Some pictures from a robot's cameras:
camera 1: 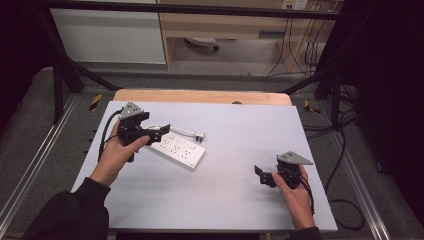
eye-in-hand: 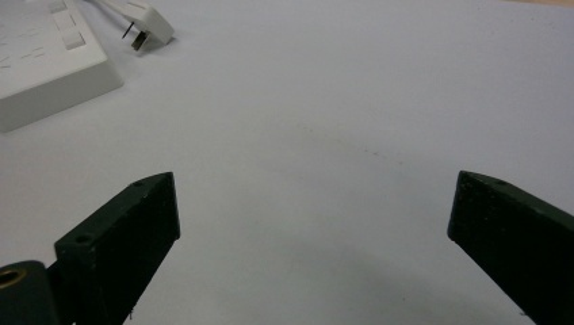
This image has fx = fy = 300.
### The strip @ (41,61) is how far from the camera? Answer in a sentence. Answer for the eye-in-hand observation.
I'd say 22.1 centimetres.

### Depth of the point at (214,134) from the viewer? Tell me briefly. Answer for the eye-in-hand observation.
Somewhere near 19.2 centimetres.

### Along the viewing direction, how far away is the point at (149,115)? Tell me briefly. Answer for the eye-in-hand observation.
Close to 20.9 centimetres.

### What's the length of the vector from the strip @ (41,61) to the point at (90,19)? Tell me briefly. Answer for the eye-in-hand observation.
Approximately 13.5 centimetres.

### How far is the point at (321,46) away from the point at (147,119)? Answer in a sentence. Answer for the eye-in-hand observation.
It's about 15.2 centimetres.

